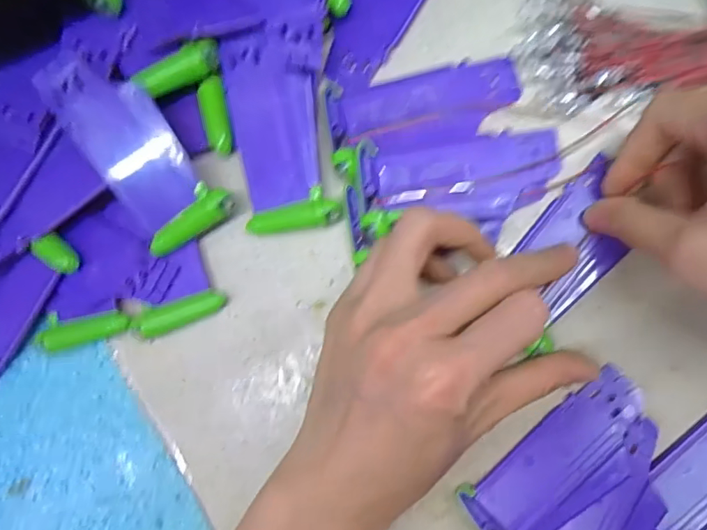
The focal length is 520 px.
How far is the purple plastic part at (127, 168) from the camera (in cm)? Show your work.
Opposite edges: (71, 58), (198, 237)
Actual span: about 9.6 cm
Span in pixels = sqrt((198 - 71)^2 + (237 - 58)^2) = 219 px
Distance = focal length * actual span / span in pixels = 520 * 9.6 / 219 = 22.8 cm
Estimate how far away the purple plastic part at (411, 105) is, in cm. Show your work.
Opposite edges: (329, 119), (519, 78)
Actual span: about 8.8 cm
Span in pixels = sqrt((519 - 329)^2 + (119 - 78)^2) = 194 px
Distance = focal length * actual span / span in pixels = 520 * 8.8 / 194 = 23.6 cm
